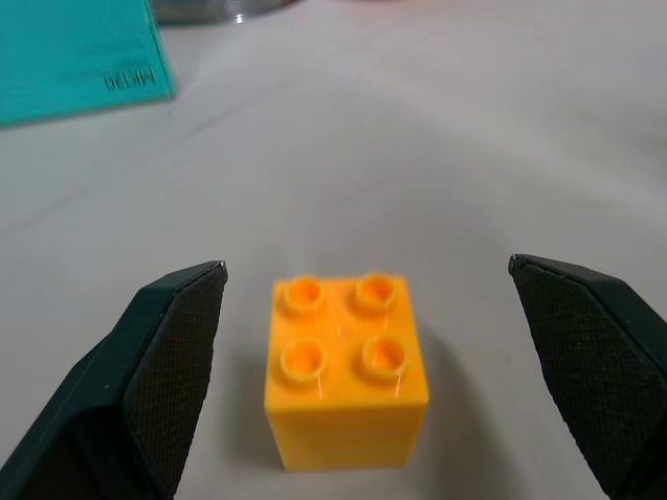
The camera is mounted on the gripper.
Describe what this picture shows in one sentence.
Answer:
A yellow-orange toy building brick with four round studs sits on a pale surface between two dark gripper fingers, with part of a teal object in the top left corner.
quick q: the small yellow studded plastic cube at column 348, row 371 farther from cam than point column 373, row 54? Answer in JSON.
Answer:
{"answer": false}
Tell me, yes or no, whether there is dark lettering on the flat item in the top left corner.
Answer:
Yes, there is.
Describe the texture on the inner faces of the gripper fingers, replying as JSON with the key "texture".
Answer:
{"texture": "fine mesh-like grid"}
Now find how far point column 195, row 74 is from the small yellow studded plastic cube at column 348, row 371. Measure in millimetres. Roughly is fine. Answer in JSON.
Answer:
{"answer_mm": 245}
